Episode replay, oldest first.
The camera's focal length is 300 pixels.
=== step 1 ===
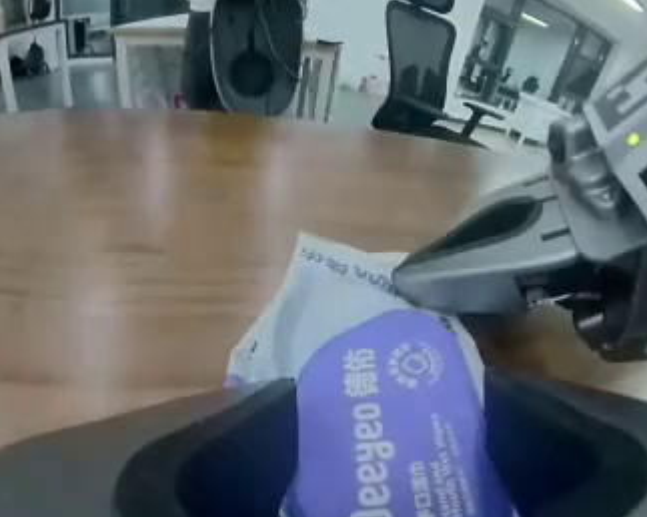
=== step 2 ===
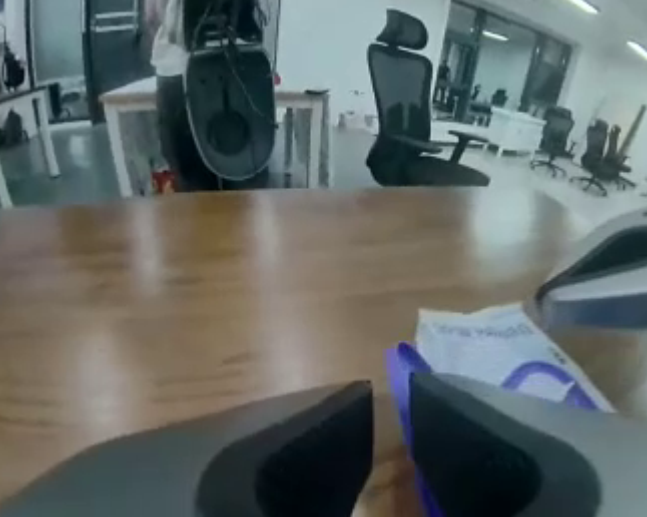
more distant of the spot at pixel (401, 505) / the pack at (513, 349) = pack at (513, 349)
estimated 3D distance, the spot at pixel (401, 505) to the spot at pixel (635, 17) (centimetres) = 507.8
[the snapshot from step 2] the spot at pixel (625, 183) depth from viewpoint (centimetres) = 336.4
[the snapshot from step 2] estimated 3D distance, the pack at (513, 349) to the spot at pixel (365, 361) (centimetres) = 11.1
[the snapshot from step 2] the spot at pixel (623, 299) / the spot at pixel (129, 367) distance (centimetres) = 31.3
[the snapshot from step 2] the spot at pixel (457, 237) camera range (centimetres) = 35.7
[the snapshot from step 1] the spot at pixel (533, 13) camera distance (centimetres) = 287.5
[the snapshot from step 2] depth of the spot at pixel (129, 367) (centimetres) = 20.1
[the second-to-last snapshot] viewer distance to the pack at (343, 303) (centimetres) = 16.0
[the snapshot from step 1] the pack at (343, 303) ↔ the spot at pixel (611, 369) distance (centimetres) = 20.3
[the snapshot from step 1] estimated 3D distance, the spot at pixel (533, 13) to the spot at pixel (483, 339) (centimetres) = 531.8
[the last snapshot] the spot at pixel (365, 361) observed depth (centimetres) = 21.4
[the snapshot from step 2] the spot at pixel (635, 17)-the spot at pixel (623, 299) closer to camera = spot at pixel (623, 299)
